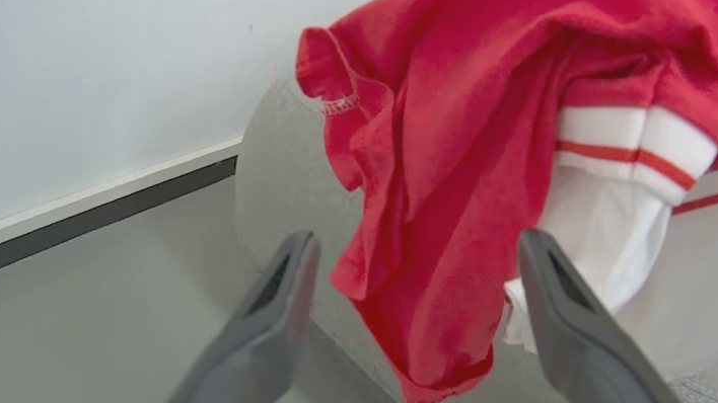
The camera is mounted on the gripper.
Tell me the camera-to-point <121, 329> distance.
614 mm

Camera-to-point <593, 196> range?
125 mm

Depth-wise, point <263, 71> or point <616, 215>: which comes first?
point <616, 215>

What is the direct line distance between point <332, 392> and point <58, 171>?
415 mm

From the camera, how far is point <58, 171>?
619 mm

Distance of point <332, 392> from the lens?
593 mm

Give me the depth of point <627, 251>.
123 mm

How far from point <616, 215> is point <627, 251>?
10 mm

